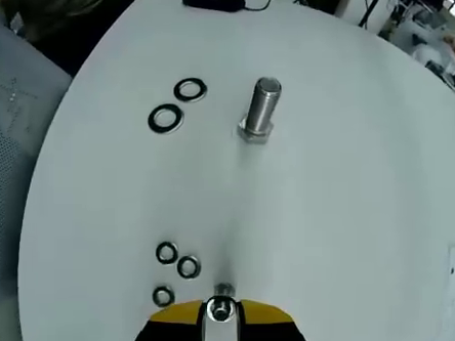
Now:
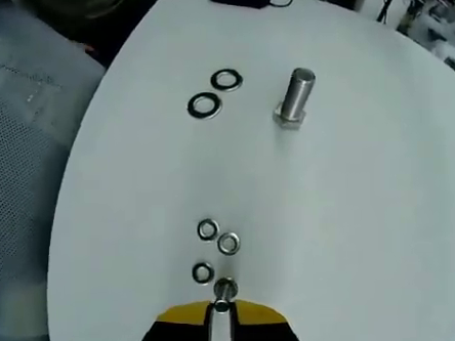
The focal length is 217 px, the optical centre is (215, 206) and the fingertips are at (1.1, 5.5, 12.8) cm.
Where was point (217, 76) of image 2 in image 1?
[181, 86]
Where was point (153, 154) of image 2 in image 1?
[112, 170]
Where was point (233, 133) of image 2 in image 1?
[194, 148]
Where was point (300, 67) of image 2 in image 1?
[266, 76]
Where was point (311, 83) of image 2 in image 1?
[276, 94]
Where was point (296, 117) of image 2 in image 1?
[262, 130]
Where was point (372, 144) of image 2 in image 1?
[347, 156]
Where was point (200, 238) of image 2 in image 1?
[159, 261]
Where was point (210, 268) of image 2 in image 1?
[170, 291]
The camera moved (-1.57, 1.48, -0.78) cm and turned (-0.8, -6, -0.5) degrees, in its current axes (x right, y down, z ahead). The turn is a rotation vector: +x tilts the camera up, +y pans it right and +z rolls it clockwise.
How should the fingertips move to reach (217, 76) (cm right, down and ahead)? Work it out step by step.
In image 1: (181, 86)
Lens distortion: too large to triangulate
Depth by eye ≈ 21.6 cm
Right of the camera ≈ 0.3 cm
Down from the camera ≈ -14.8 cm
From the fingertips = (right, down, depth) - fingertips = (0.3, -14.8, 21.6) - (1.1, 5.5, 12.8) = (-0.8, -20.3, 8.8) cm
Between the fingers? no
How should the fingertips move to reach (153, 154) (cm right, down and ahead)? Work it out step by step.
In image 1: (112, 170)
Lens distortion: too large to triangulate
Depth by eye ≈ 20.5 cm
Right of the camera ≈ -6.2 cm
Down from the camera ≈ -5.2 cm
From the fingertips = (right, down, depth) - fingertips = (-6.2, -5.2, 20.5) - (1.1, 5.5, 12.8) = (-7.3, -10.7, 7.7) cm
Between the fingers? no
